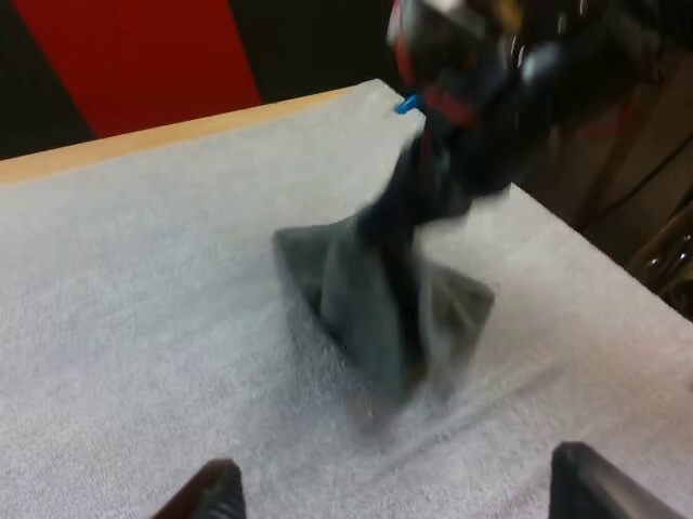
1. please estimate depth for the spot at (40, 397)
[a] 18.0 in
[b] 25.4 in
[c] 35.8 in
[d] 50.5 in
[a]
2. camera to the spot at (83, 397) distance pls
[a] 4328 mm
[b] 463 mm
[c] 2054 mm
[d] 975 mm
[b]
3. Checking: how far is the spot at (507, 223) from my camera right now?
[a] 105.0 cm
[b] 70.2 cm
[b]
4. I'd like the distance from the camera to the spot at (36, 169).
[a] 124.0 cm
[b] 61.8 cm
[b]
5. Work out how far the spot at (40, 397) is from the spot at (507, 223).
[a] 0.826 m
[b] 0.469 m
[b]
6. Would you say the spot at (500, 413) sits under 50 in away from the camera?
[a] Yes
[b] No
[a]
